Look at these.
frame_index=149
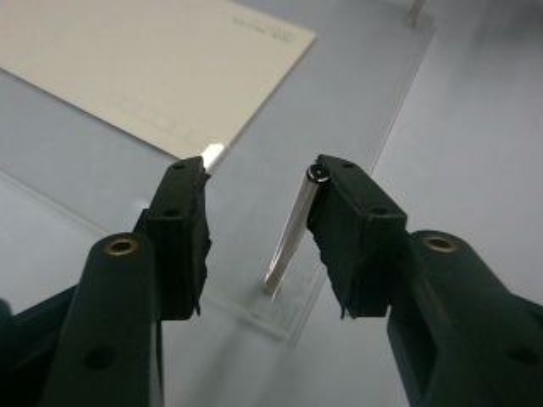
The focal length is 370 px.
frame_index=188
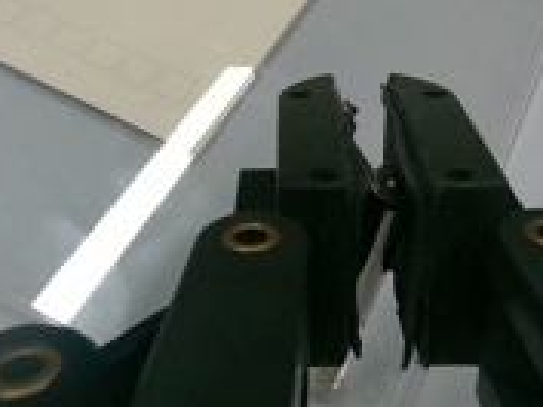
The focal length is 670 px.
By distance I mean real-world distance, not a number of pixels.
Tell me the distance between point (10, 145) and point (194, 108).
They're about 4.3 cm apart.

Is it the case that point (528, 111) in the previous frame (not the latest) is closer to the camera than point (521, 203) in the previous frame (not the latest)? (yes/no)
No.

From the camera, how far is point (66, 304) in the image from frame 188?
That's 13.9 cm.

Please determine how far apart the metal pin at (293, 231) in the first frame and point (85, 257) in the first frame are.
Straight line: 8.4 cm.

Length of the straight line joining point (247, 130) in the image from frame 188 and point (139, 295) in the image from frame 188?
About 4.9 cm, straight-line.

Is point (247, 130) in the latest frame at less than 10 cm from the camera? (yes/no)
No.

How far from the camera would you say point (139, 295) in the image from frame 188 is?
It's 14.0 cm away.

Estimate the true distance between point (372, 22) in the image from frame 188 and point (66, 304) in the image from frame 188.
That's roughly 11.1 cm.

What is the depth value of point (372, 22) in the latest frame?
Point (372, 22) in the latest frame sits about 18.5 cm away.

